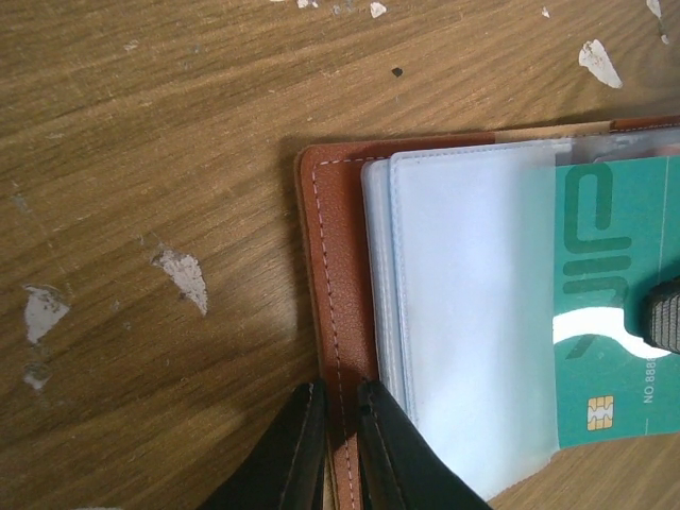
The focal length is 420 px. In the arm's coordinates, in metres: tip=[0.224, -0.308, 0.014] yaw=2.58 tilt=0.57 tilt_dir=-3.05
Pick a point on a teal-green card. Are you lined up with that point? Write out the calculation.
Teal-green card: pixel (617, 220)
Where the gripper would land: (339, 406)
Offset right in the picture ≈ 0.079 m
Offset up in the picture ≈ 0.041 m
Picture right, in the arm's axes = (cos(yaw), sin(yaw)) = (cos(2.58), sin(2.58)) = (-0.846, 0.533)
Picture up, in the arm's axes = (-sin(yaw), cos(yaw)) = (-0.533, -0.846)
Move = offset right * picture right + offset up * picture up = 0.079 * (-0.846, 0.533) + 0.041 * (-0.533, -0.846) = (-0.089, 0.007) m
New position = tip + move = (0.224, -0.308) + (-0.089, 0.007) = (0.135, -0.301) m
Length of the move = sqrt((-0.089)^2 + 0.007^2) = 0.089 m
Lined up (within 0.02 m)? 0.089 >= 0.02, so no
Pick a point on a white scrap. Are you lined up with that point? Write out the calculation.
White scrap: pixel (593, 57)
Where the gripper would land: (339, 406)
Offset right in the picture ≈ 0.090 m
Offset up in the picture ≈ 0.091 m
Picture right, in the arm's axes = (cos(yaw), sin(yaw)) = (cos(2.58), sin(2.58)) = (-0.846, 0.533)
Picture up, in the arm's axes = (-sin(yaw), cos(yaw)) = (-0.533, -0.846)
Move = offset right * picture right + offset up * picture up = 0.090 * (-0.846, 0.533) + 0.091 * (-0.533, -0.846) = (-0.125, -0.029) m
New position = tip + move = (0.224, -0.308) + (-0.125, -0.029) = (0.099, -0.337) m
Length of the move = sqrt((-0.125)^2 + (-0.029)^2) = 0.128 m
Lined up (within 0.02 m)? 0.128 >= 0.02, so no
